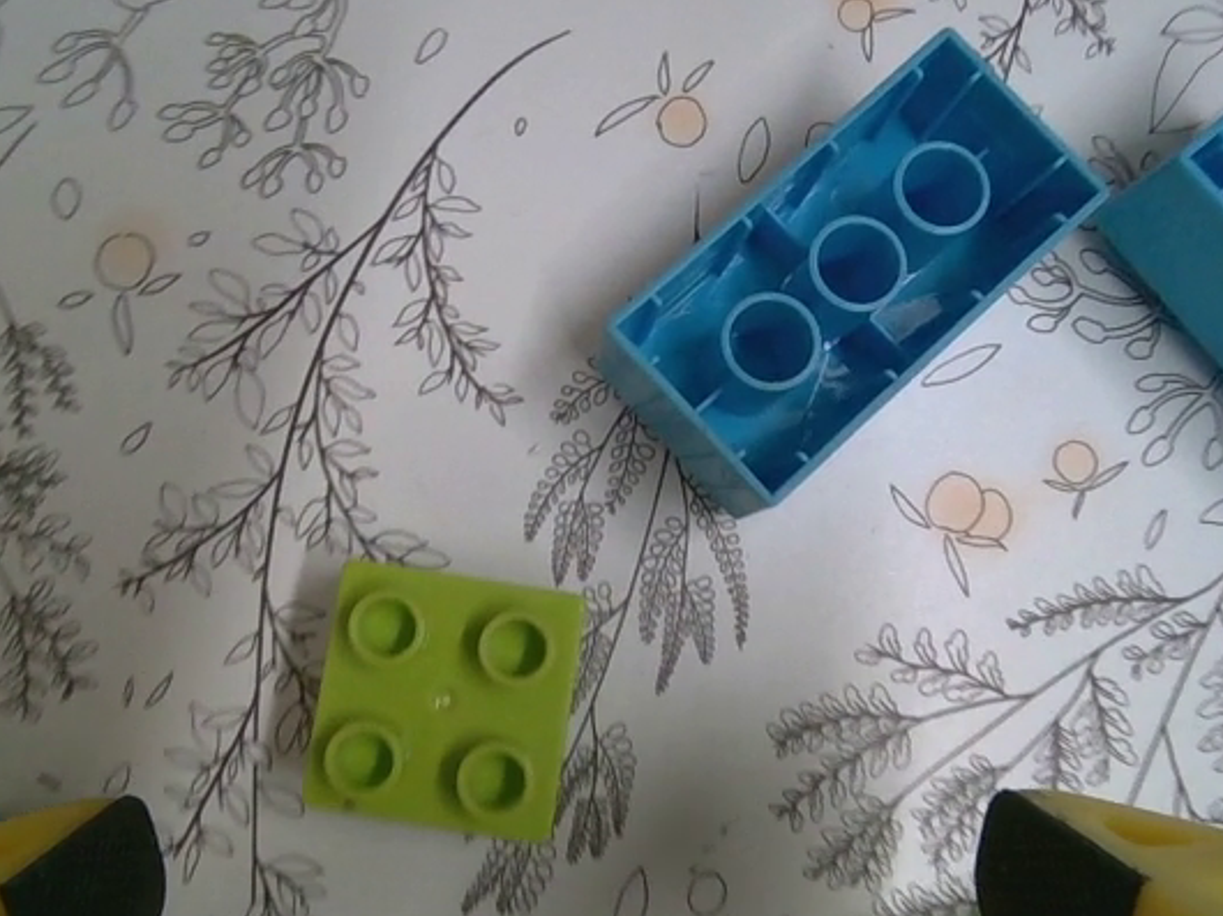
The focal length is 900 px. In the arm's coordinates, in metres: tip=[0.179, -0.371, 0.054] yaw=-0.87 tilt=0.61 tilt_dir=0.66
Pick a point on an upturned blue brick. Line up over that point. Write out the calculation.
Upturned blue brick: pixel (854, 266)
Where the gripper would land: (562, 806)
Error right in the image ≈ 0.042 m
Error up in the image ≈ 0.071 m
Image right, in the arm's axes = (cos(yaw), sin(yaw)) = (cos(-0.87), sin(-0.87)) = (0.645, -0.764)
Image up, in the arm's axes = (-sin(yaw), cos(yaw)) = (0.764, 0.645)
Move = error right * image right + error up * image up = 0.042 * (0.645, -0.764) + 0.071 * (0.764, 0.645) = (0.081, 0.014) m
New position = tip + move = (0.179, -0.371) + (0.081, 0.014) = (0.260, -0.357) m
Length of the move = sqrt(0.081^2 + 0.014^2) = 0.082 m
Lined up before the move (within 0.02 m)? 0.082 >= 0.02, so no
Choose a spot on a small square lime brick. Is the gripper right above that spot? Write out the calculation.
Small square lime brick: pixel (444, 697)
Where the gripper would land: (562, 806)
Error right in the image ≈ -0.015 m
Error up in the image ≈ 0.014 m
Image right, in the arm's axes = (cos(yaw), sin(yaw)) = (cos(-0.87), sin(-0.87)) = (0.645, -0.764)
Image up, in the arm's axes = (-sin(yaw), cos(yaw)) = (0.764, 0.645)
Move = error right * image right + error up * image up = -0.015 * (0.645, -0.764) + 0.014 * (0.764, 0.645) = (0.001, 0.020) m
New position = tip + move = (0.179, -0.371) + (0.001, 0.020) = (0.180, -0.351) m
Length of the move = sqrt(0.001^2 + 0.020^2) = 0.02002 m
Lined up (within 0.02 m)? 0.02002 >= 0.02, so no
